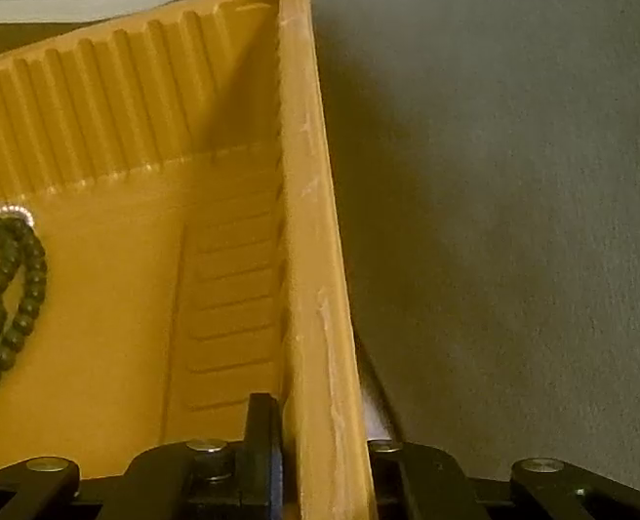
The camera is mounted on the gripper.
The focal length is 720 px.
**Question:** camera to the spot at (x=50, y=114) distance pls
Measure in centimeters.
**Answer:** Its depth is about 29.8 centimeters.

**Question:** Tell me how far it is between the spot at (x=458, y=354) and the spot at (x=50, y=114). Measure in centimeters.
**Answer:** 20.1 centimeters

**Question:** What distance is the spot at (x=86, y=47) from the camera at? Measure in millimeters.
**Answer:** 287 millimeters, roughly.

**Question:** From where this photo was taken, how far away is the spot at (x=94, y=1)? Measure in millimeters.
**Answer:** 302 millimeters, roughly.

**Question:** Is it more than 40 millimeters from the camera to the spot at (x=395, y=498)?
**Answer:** Yes.

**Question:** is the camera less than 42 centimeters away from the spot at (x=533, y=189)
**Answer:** Yes.

